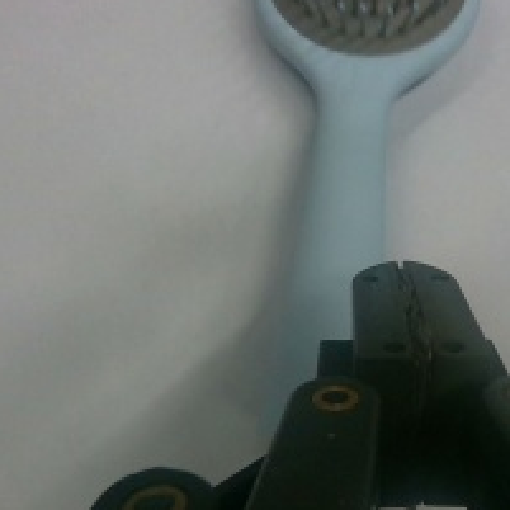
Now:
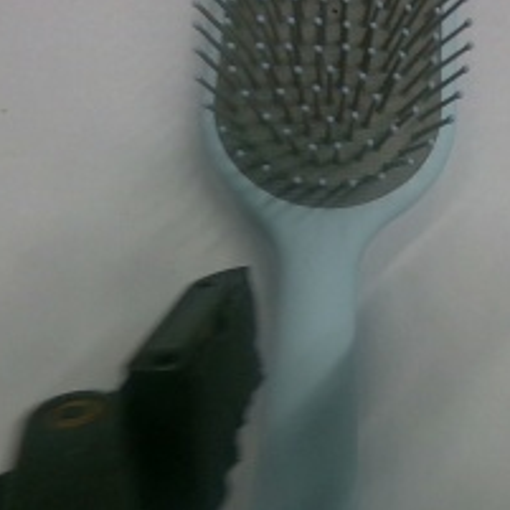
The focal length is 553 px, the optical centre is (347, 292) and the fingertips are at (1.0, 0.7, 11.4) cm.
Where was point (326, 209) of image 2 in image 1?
[362, 56]
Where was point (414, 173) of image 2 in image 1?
[442, 29]
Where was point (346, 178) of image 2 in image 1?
[382, 29]
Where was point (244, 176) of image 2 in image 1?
[291, 27]
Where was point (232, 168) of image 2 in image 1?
[280, 21]
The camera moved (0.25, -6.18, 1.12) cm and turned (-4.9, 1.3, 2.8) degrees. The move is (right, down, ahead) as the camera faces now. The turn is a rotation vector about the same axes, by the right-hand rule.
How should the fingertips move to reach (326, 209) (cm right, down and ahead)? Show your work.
In image 1: (362, 56)
Lens distortion: small
With the camera's turn undone = (362, 56) rotated by (4.9, -1.3, -2.8) degrees = (337, -2)
Disparity in y = -2 - 209 = -211 px
Pixels from centre = -2 - 292 = -294 px
Depth = (focal length * move down - pixels from centre * move ahead) / disparity = (553 * (-6.18) - (-294) * 1.12) / (-211) = (-3417.54 - (-329.28)) / (-211) = -3088.26 / (-211) = 14.6 cm
Right of the camera = (x - centre x) * depth / focal length = (326 - 347) * 14.6 / 553 = -0.6 cm
Down from the camera = (y - centre y) * depth / focal length = (209 - 292) * 14.6 / 553 = -2.2 cm
Offset = (right, down, depth) - fingertips = (-0.6, -2.2, 14.6) - (1.0, 0.7, 11.4) = (-1.6, -2.9, 3.2) cm
Between the fingers? no
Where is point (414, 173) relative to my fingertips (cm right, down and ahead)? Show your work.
In image 1: (442, 29)
Lens distortion: small
With the camera's turn undone = (442, 29) rotated by (4.9, -1.3, -2.8) degrees = (419, -35)
Disparity in y = -35 - 173 = -208 px
Pixels from centre = -35 - 292 = -327 px
Depth = (focal length * move down - pixels from centre * move ahead) / disparity = (553 * (-6.18) - (-327) * 1.12) / (-208) = (-3417.54 - (-366.24)) / (-208) = -3051.3 / (-208) = 14.7 cm
Right of the camera = (x - centre x) * depth / focal length = (414 - 347) * 14.7 / 553 = 1.8 cm
Down from the camera = (y - centre y) * depth / focal length = (173 - 292) * 14.7 / 553 = -3.2 cm
Offset = (right, down, depth) - fingertips = (1.8, -3.2, 14.7) - (1.0, 0.7, 11.4) = (0.8, -3.9, 3.3) cm
Between the fingers? no
